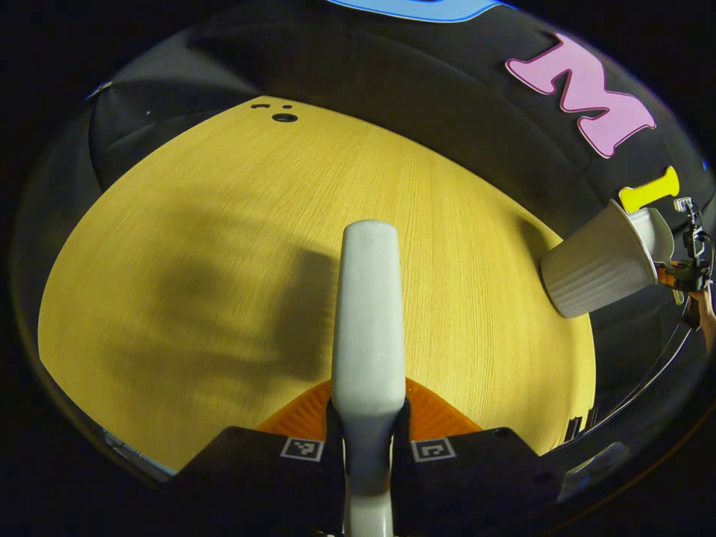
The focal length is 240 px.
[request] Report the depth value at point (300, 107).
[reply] 17.3 inches
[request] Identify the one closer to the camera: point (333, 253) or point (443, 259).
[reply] point (333, 253)
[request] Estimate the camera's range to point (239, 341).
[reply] 7.2 inches
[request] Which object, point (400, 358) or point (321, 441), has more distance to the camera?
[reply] point (400, 358)
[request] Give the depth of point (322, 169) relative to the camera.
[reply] 13.1 inches
